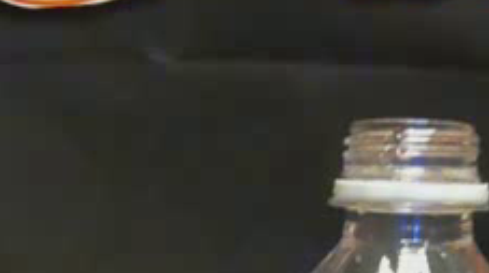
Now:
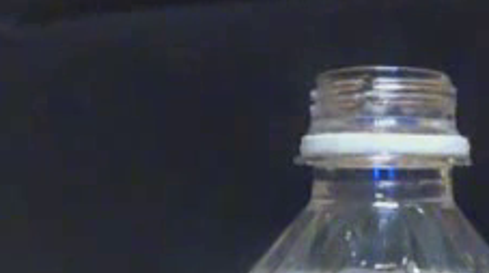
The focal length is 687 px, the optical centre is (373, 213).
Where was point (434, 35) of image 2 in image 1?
out of view
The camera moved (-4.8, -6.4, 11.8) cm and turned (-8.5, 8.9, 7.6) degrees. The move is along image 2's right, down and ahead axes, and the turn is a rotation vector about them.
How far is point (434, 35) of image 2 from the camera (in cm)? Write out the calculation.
Same point in image 1: out of view, so can't triangulate
Estimated depth ≈ 55.4 cm
